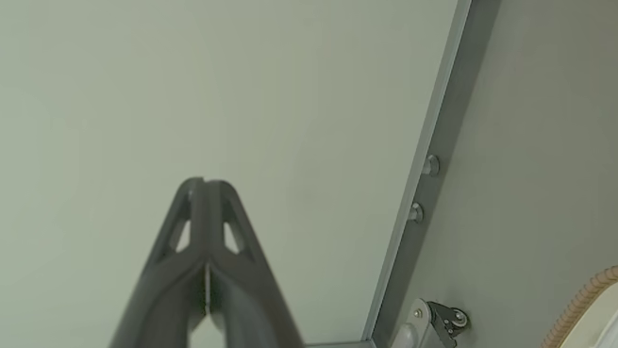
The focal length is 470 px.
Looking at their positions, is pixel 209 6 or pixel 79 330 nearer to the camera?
pixel 209 6

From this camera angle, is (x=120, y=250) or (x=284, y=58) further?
(x=120, y=250)

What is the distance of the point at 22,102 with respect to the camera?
1.818 feet

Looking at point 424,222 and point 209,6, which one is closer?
point 209,6

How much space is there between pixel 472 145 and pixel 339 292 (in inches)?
13.78

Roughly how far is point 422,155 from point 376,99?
0.133 m

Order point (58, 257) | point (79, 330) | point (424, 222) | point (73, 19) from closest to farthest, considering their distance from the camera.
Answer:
point (73, 19) < point (58, 257) < point (79, 330) < point (424, 222)

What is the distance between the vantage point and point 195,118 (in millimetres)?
651

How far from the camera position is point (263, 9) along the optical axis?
1.978 feet

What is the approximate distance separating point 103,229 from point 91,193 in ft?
0.230

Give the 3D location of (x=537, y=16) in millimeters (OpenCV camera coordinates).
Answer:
(285, -202, 661)

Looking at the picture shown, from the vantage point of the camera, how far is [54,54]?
0.541m

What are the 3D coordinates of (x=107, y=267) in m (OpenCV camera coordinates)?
(-0.334, 0.161, 0.731)

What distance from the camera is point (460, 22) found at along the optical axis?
0.695m

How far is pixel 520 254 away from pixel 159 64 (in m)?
0.551

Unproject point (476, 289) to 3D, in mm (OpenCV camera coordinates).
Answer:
(248, 176, 795)

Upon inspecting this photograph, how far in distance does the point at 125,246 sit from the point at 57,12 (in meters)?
0.385

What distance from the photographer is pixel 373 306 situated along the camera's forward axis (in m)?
0.954

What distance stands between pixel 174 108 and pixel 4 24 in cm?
24.9

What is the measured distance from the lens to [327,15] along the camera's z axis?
0.633 m

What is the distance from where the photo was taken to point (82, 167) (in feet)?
2.068

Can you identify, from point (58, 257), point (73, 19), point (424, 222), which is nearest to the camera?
point (73, 19)

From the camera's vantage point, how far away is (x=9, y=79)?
1.757 feet
